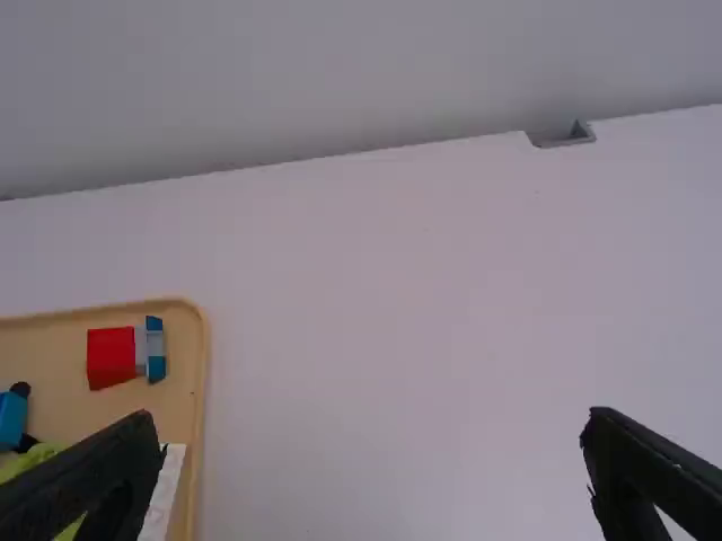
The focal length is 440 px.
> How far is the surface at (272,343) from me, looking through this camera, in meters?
Close to 0.328 m.
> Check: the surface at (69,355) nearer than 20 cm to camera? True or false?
false
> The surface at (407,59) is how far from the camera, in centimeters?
Maybe 39.8 cm.
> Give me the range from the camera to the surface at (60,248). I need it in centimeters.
38.5 cm or so.
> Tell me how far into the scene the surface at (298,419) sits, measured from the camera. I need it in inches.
Somewhere near 11.6 in.
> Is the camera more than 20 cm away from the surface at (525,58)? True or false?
true
